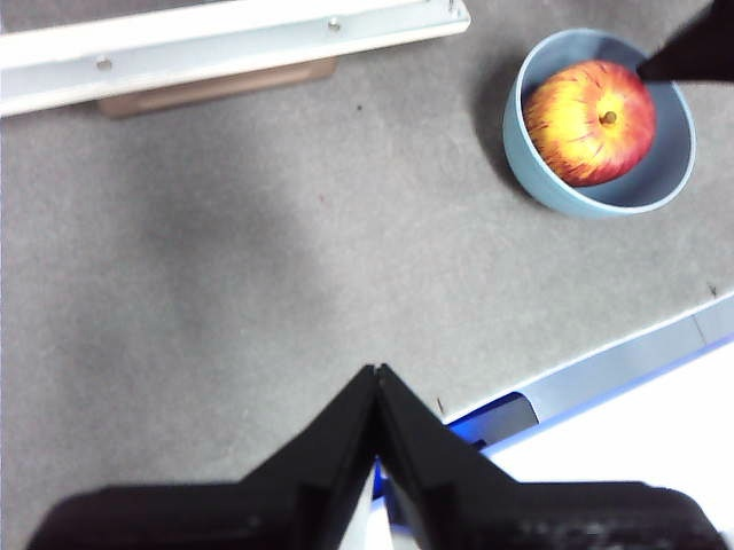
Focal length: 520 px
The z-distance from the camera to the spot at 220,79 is 309 millimeters.
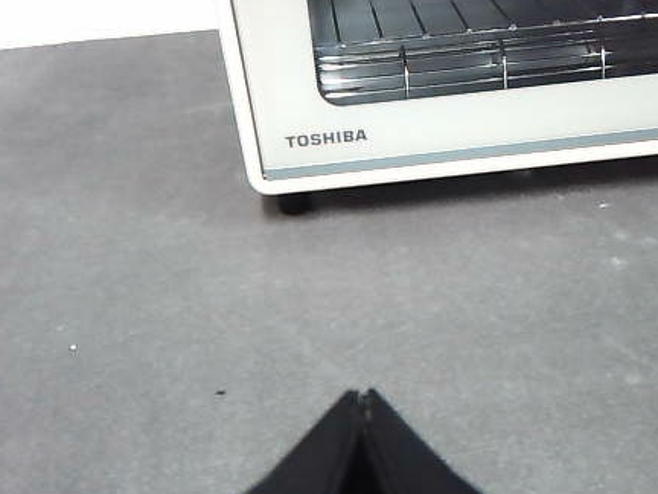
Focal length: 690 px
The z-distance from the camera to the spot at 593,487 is 226 millimeters.
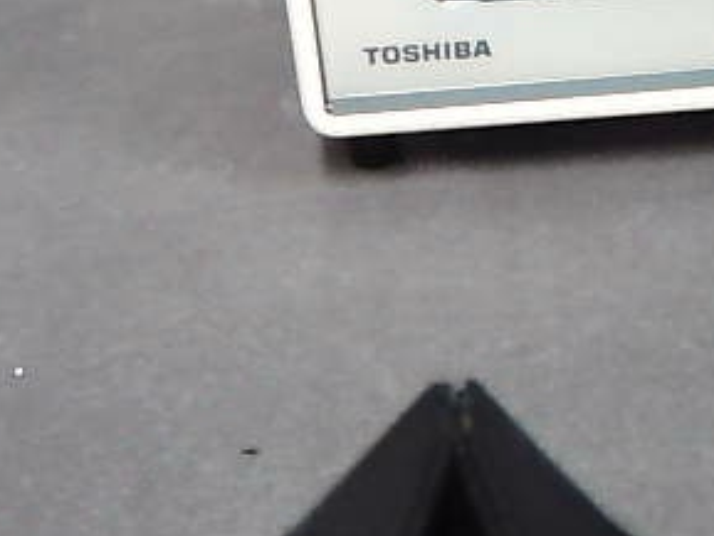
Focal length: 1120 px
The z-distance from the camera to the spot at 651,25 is 349 millimeters.
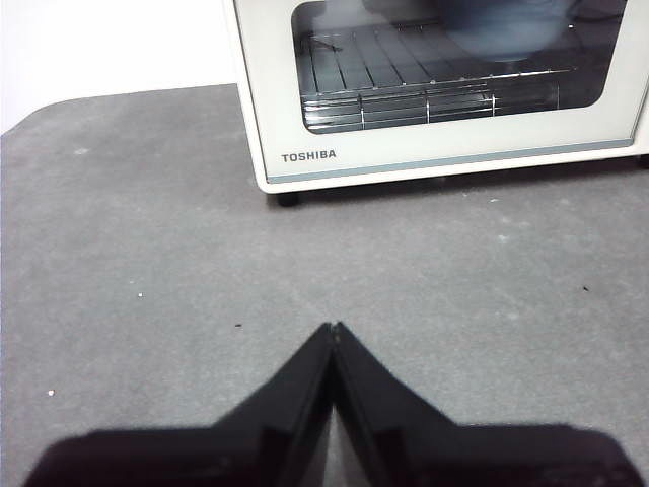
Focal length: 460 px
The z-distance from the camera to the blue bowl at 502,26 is 311 millimeters.
